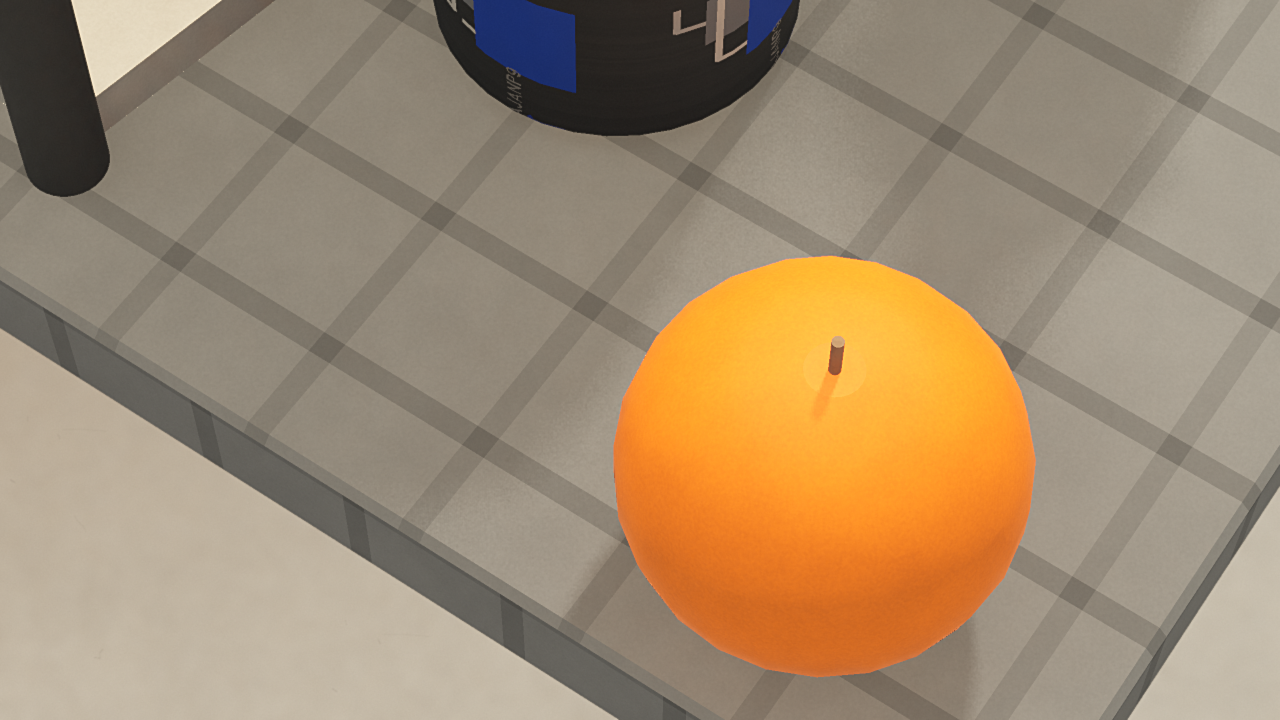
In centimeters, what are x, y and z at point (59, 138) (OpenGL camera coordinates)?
(-12.4, 4.7, -66.5)

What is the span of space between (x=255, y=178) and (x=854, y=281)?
15.9 centimetres

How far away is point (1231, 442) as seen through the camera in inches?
25.82

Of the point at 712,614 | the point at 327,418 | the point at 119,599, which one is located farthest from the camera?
the point at 119,599

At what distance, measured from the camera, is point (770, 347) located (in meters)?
0.581

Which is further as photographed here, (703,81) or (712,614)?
(703,81)

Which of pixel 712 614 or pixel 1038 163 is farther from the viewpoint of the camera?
pixel 1038 163

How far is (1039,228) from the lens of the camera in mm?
682

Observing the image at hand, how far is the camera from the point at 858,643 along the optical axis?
1.920ft

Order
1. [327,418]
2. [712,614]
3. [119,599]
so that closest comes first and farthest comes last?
[712,614] → [327,418] → [119,599]

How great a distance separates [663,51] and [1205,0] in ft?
0.446

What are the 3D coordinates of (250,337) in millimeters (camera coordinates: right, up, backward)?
(-83, 5, -667)

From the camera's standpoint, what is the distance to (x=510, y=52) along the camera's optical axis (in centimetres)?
67.0

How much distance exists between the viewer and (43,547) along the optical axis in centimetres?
166.3

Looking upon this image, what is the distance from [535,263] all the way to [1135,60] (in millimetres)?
145

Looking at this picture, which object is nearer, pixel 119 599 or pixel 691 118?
pixel 691 118

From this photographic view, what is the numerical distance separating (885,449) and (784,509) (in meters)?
0.022

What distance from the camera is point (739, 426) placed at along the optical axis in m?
0.575

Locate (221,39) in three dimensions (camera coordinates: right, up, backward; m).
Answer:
(-0.094, 0.072, -0.705)

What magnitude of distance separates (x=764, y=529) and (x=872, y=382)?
0.111 feet

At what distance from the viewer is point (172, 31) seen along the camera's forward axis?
0.690 metres

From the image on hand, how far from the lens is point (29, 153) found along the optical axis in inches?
26.48

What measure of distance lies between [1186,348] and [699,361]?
134 mm
